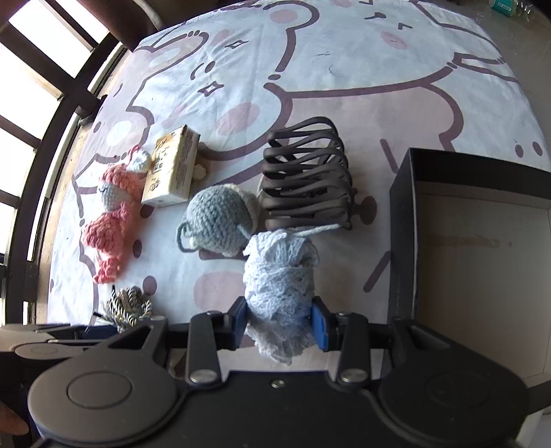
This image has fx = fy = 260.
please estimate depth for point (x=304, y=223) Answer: 6.7 in.
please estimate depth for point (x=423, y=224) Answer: 7.3 in.
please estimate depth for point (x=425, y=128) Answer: 8.0 in.
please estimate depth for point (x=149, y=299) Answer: 9.1 in.
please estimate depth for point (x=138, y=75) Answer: 13.7 in.
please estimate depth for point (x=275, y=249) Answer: 5.4 in.
